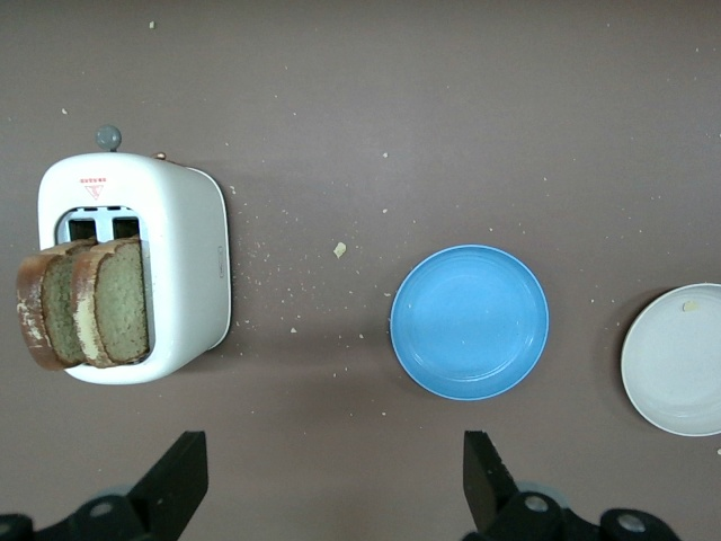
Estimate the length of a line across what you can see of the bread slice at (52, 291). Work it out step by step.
True size ≈ 10.3 cm
Edge pixels: (46, 369), (57, 245)
Size in the image = √((57 − 46)² + (369 − 245)²) = 124 px
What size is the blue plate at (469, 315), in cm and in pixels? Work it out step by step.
True size ≈ 19.7 cm
Edge pixels: (391, 322), (548, 322)
Size in the image = 548 − 391 = 157 px
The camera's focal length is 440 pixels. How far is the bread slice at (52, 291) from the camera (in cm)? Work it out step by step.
Distance from the camera = focal length × true size / size in the image = 440 × 10.3 / 124 = 36.5 cm
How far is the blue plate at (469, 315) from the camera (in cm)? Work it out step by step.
Distance from the camera = focal length × true size / size in the image = 440 × 19.7 / 157 = 55.2 cm
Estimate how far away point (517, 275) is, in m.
0.549
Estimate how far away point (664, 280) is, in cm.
56.2
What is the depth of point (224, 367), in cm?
58.0
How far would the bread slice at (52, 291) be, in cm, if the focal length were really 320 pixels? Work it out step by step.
Distance from the camera = focal length × true size / size in the image = 320 × 10.3 / 124 = 26.6 cm
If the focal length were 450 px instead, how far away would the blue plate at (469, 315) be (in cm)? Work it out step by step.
Distance from the camera = focal length × true size / size in the image = 450 × 19.7 / 157 = 56.5 cm
